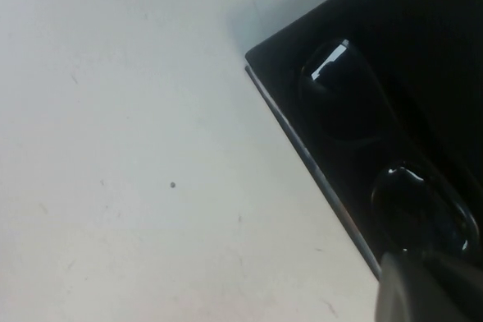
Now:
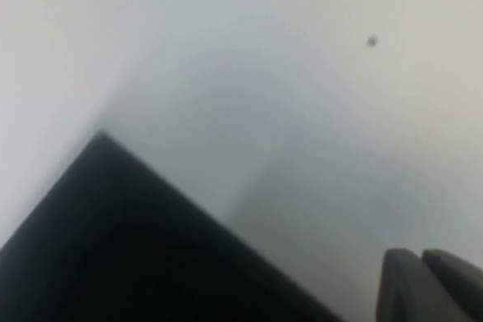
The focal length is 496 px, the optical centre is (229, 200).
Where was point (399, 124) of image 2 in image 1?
out of view
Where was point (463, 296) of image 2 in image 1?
on the gripper
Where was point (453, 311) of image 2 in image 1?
on the gripper
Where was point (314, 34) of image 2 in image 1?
out of view
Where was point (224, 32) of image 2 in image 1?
out of view
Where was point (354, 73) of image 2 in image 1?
out of view
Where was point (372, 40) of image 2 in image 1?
out of view
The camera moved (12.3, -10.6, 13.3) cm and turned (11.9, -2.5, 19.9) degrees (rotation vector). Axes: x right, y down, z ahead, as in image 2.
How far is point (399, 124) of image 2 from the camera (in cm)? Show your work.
Same point in image 1: out of view, so can't triangulate
Estimated depth: about 17.1 cm
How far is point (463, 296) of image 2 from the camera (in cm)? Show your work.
Same point in image 1: it moves with the camera, so can't triangulate
Estimated depth: about 9.6 cm
